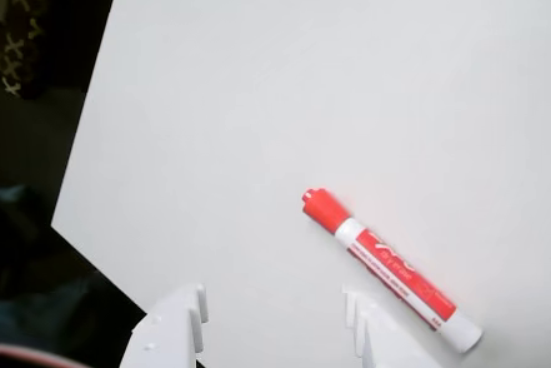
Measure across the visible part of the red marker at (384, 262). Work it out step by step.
Physical size ≈ 12.1 cm
Edge pixels: (306, 192), (475, 344)
Size in the image = √((475 − 306)² + (344 − 192)²) = 227 px
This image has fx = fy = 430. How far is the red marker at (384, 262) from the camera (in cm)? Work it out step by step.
Distance = focal length × physical size / size in the image = 430 × 12.1 / 227 = 22.9 cm
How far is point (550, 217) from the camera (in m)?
0.207
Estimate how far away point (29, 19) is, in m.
0.568
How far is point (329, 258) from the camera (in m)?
0.265
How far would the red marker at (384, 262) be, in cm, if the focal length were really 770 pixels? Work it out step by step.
Distance = focal length × physical size / size in the image = 770 × 12.1 / 227 = 41.0 cm
